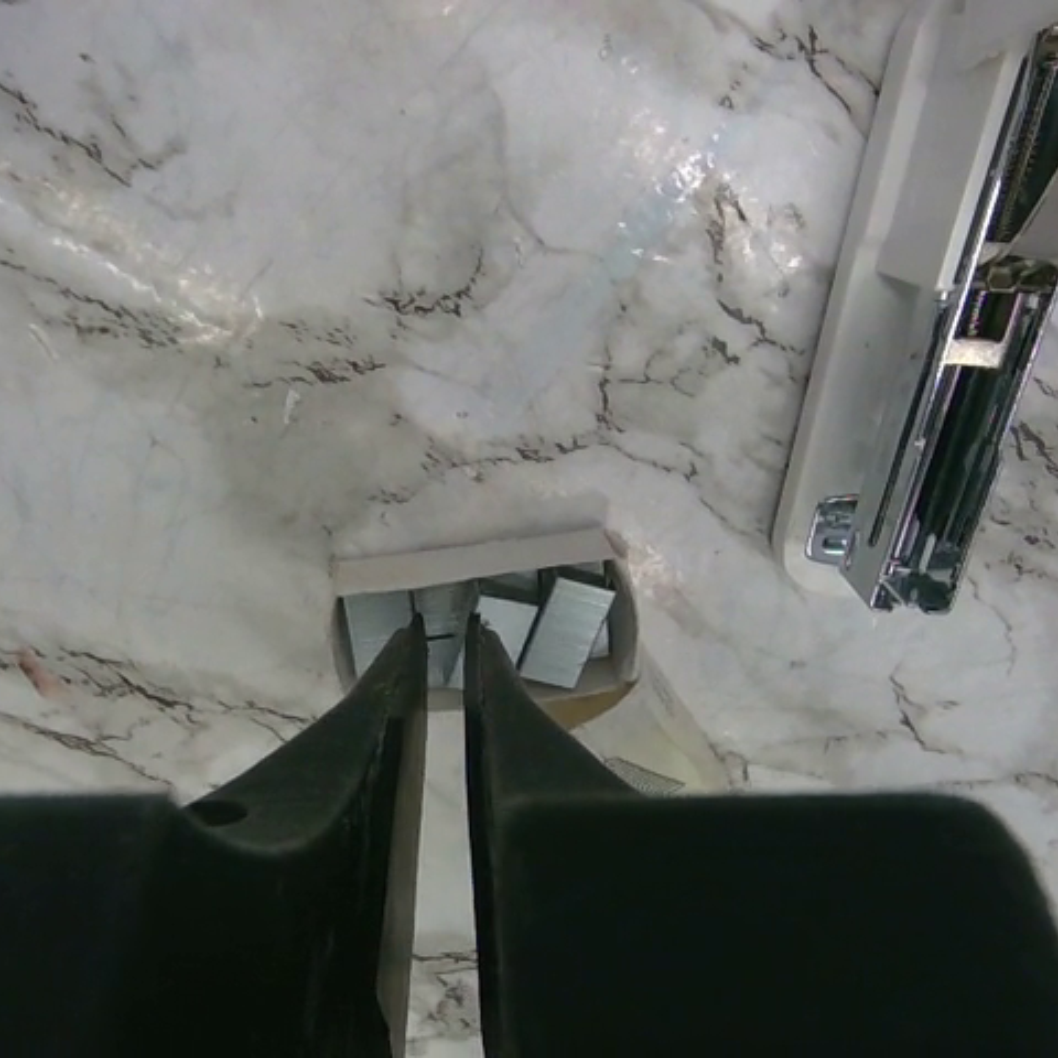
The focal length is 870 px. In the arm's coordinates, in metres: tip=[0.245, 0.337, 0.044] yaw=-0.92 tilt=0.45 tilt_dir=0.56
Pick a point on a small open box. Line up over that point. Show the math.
Small open box: pixel (472, 554)
Spot straight below the gripper: (445, 590)
Error right in the image ≈ 0.006 m
Error up in the image ≈ 0.006 m
Image right, in the arm's axes = (cos(yaw), sin(yaw)) = (cos(-0.92), sin(-0.92)) = (0.606, -0.796)
Image up, in the arm's axes = (-sin(yaw), cos(yaw)) = (0.796, 0.606)
Move = error right · image right + error up · image up = 0.006 · (0.606, -0.796) + 0.006 · (0.796, 0.606) = (0.008, -0.001) m
Target = tip + move = (0.245, 0.337) + (0.008, -0.001) = (0.253, 0.336) m
Length of the move = √(0.008² + (-0.001)²) = 0.008 m
Lined up before the move (within 0.02 m)? 0.008 < 0.02, so yes
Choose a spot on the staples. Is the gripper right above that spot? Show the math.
Staples: pixel (569, 624)
Spot straight below the gripper: (445, 590)
Error right in the image ≈ 0.024 m
Error up in the image ≈ -0.008 m
Image right, in the arm's axes = (cos(yaw), sin(yaw)) = (cos(-0.92), sin(-0.92)) = (0.606, -0.796)
Image up, in the arm's axes = (-sin(yaw), cos(yaw)) = (0.796, 0.606)
Move = error right · image right + error up · image up = 0.024 · (0.606, -0.796) + (-0.008) · (0.796, 0.606) = (0.008, -0.024) m
Target = tip + move = (0.245, 0.337) + (0.008, -0.024) = (0.253, 0.313) m
Length of the move = √(0.008² + (-0.024)²) = 0.025 m
Lined up (within 0.02 m)? 0.025 ≥ 0.02, so no
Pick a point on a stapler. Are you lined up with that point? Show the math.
Stapler: pixel (940, 309)
Spot straight below the gripper: (445, 590)
Error right in the image ≈ 0.076 m
Error up in the image ≈ 0.057 m
Image right, in the arm's axes = (cos(yaw), sin(yaw)) = (cos(-0.92), sin(-0.92)) = (0.606, -0.796)
Image up, in the arm's axes = (-sin(yaw), cos(yaw)) = (0.796, 0.606)
Move = error right · image right + error up · image up = 0.076 · (0.606, -0.796) + 0.057 · (0.796, 0.606) = (0.091, -0.026) m
Target = tip + move = (0.245, 0.337) + (0.091, -0.026) = (0.336, 0.311) m
Length of the move = √(0.091² + (-0.026)²) = 0.095 m
Lined up (within 0.02 m)? 0.095 ≥ 0.02, so no
